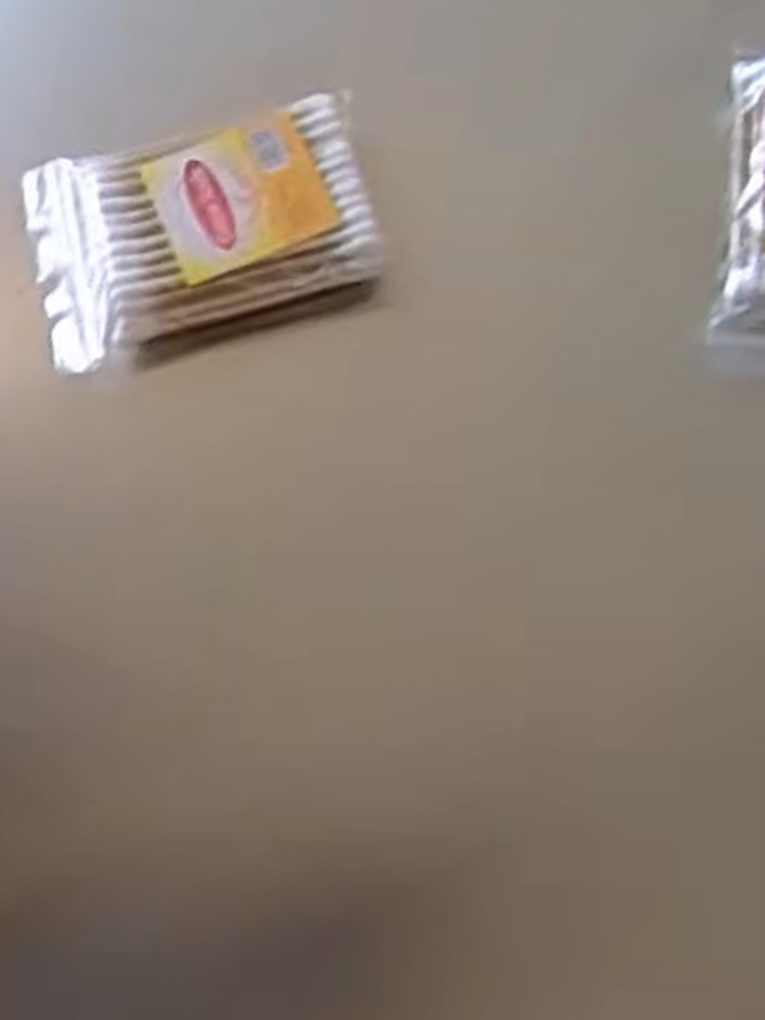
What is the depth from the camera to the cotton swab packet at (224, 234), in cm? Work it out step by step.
Edges: (35, 279), (369, 193)
True size across the view ≈ 9.3 cm
Apparent size = √((369 − 35)² + (279 − 193)²) = 345 px
Focal length ≈ 1300 px
Distance from the camera = focal length × true size / apparent size = 1300 × 9.3 / 345 = 35.0 cm
